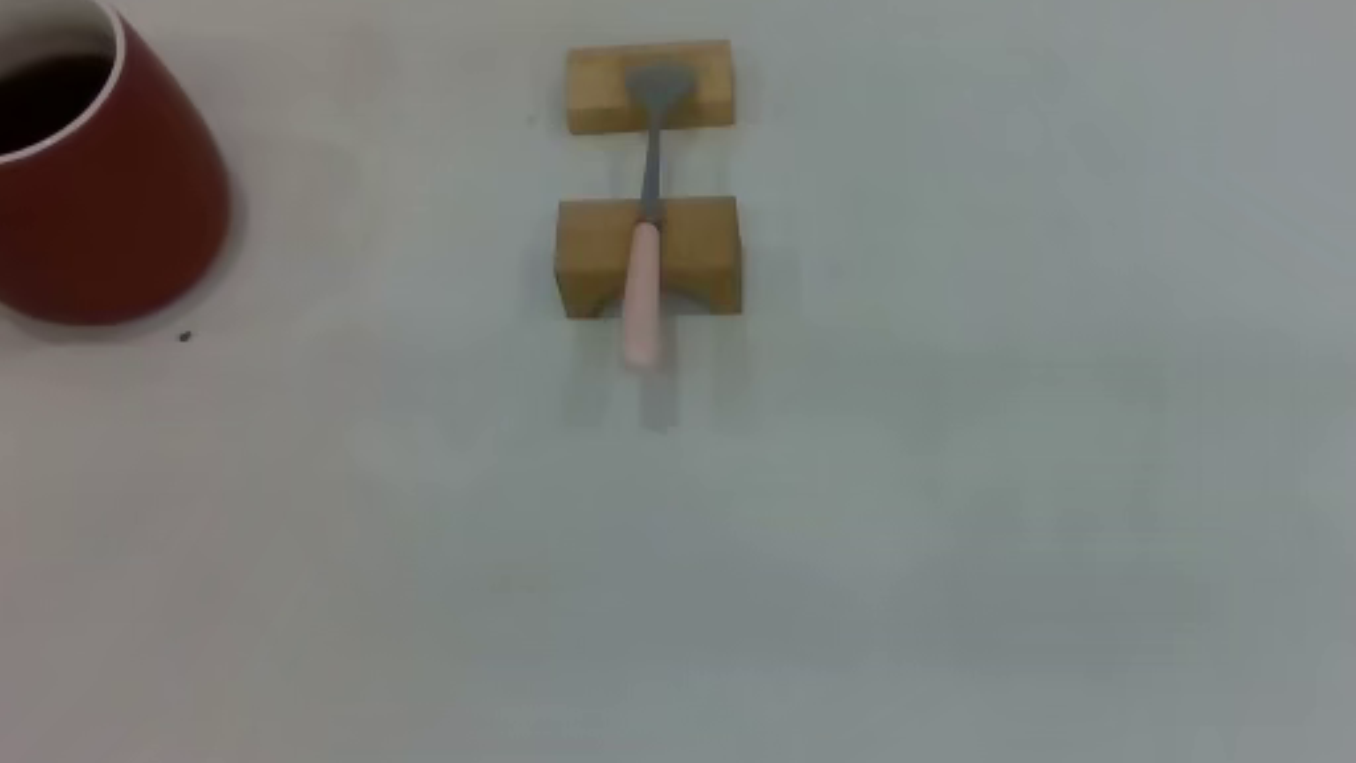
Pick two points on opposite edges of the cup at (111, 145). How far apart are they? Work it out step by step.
Real span ~ 10.6 cm
Opposite edges: (111, 9), (111, 324)
Apparent span = 324 - 9 = 315 px
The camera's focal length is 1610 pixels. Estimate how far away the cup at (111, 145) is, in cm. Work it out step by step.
Depth = focal length * real span / apparent span = 1610 * 10.6 / 315 = 54.2 cm
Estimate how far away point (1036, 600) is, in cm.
51.0
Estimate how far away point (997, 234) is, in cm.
57.7
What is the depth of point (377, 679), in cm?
49.9
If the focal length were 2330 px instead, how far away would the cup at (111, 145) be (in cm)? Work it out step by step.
Depth = focal length * real span / apparent span = 2330 * 10.6 / 315 = 78.4 cm
